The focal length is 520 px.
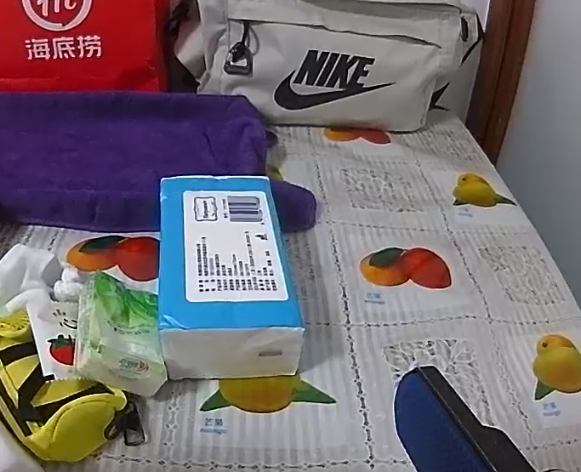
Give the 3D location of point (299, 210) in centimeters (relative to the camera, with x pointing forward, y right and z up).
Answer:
(46.8, 0.8, 2.3)

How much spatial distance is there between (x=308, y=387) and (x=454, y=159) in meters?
0.380

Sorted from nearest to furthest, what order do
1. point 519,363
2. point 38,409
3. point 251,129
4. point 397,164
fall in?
point 38,409, point 519,363, point 251,129, point 397,164

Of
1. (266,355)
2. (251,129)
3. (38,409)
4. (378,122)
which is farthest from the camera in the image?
(378,122)

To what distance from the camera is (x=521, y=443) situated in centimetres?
31.8

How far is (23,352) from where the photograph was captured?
29.4 cm

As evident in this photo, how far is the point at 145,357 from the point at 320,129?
404mm

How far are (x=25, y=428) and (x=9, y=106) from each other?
443 millimetres

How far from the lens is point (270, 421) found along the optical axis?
12.50 inches

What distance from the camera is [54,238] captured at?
420 mm

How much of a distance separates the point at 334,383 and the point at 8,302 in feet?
0.760

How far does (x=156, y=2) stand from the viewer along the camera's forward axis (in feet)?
1.789

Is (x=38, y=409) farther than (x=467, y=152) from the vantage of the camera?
No

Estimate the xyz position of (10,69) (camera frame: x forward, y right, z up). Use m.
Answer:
(0.550, -0.335, 0.206)

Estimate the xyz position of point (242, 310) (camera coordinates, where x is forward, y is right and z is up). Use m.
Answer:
(0.315, -0.028, -0.045)

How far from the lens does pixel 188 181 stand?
15.95 inches

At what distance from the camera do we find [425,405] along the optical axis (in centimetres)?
10.3

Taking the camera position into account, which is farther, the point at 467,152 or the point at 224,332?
the point at 467,152

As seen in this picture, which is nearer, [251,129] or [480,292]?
[480,292]

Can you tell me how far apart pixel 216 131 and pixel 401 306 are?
11.13 inches

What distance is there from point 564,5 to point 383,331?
0.525 m

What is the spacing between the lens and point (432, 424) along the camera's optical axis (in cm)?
9.9

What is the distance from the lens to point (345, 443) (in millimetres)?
310
